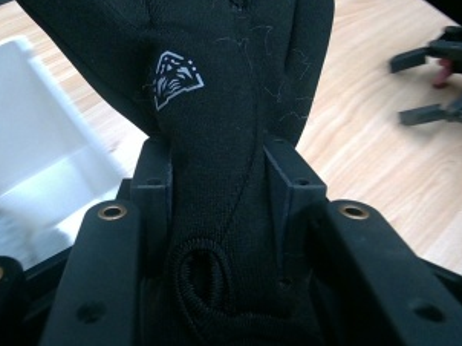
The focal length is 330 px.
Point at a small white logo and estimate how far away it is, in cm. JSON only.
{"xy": [178, 78], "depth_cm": 10.1}
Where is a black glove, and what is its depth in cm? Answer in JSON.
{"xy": [199, 55], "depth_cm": 10.2}
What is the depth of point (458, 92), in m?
0.436
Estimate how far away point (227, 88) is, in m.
0.100
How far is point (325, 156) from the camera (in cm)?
36.3
